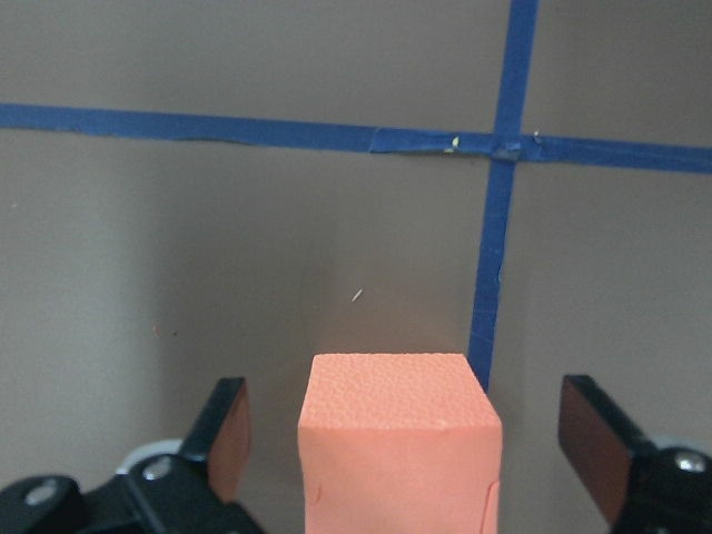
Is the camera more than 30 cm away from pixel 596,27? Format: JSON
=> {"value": false}
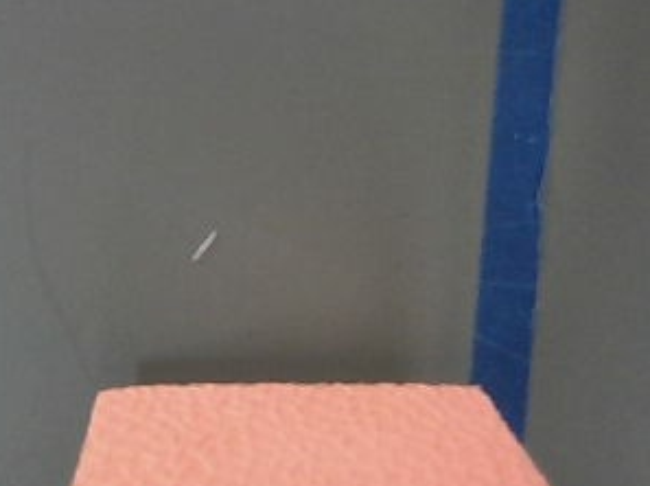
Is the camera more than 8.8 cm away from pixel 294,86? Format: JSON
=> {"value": true}
